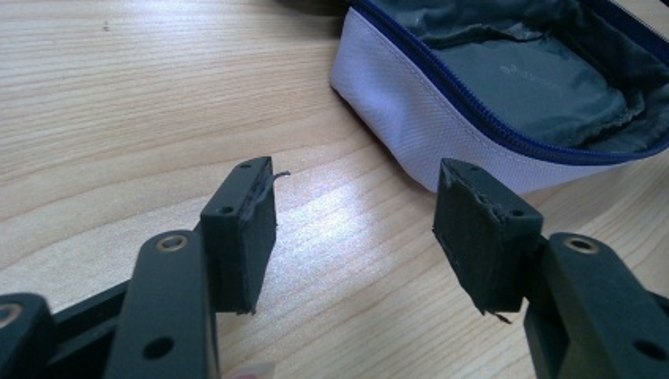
Okay, pixel (358, 35) versus the blue zip at (474, 119): which one's closer to the camera? blue zip at (474, 119)
In this photo, does pixel (76, 286) lie less than 200mm from the point the shot was taken from? Yes or no? Yes.
Which is further into the scene, pixel (603, 86) or pixel (332, 106)? pixel (603, 86)
